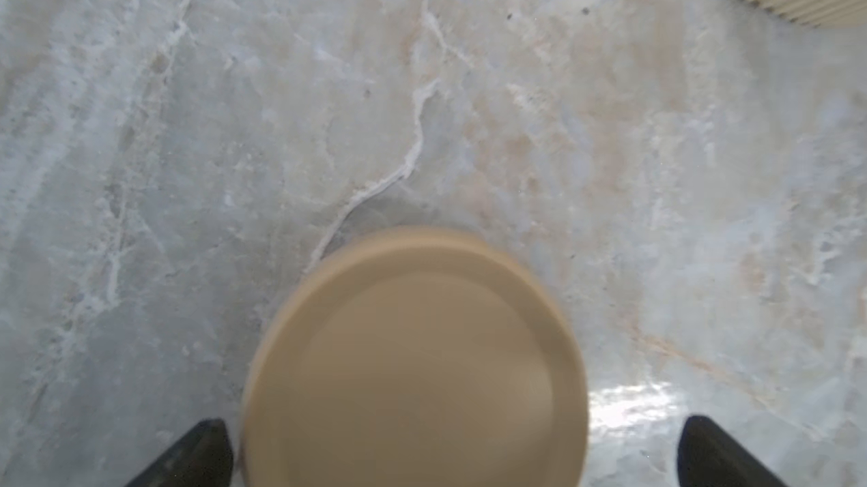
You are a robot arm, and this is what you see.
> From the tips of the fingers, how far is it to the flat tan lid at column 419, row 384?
Something like 0.6 inches.
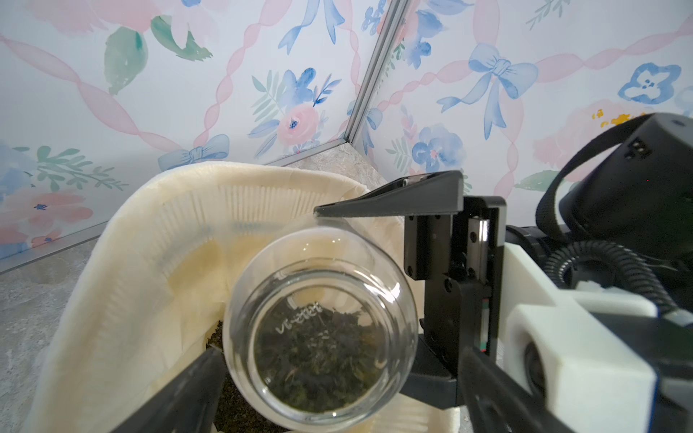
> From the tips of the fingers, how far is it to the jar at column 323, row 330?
Something like 0.5 inches.
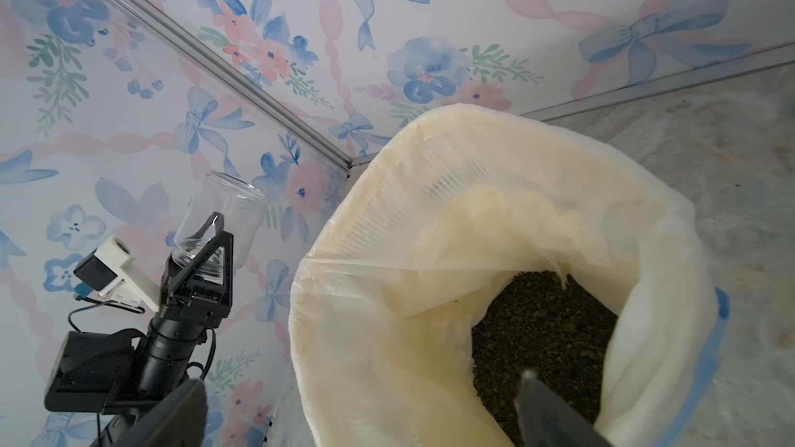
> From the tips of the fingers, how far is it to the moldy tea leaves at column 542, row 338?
Something like 14.7 inches.
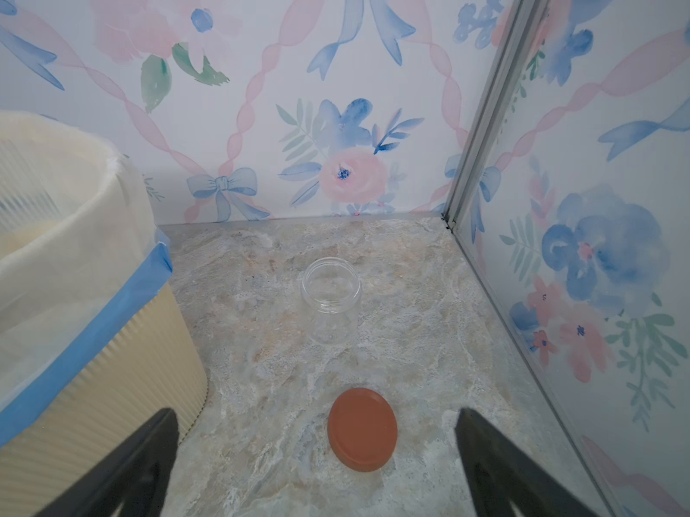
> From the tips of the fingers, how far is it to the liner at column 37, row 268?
Something like 6.1 inches.
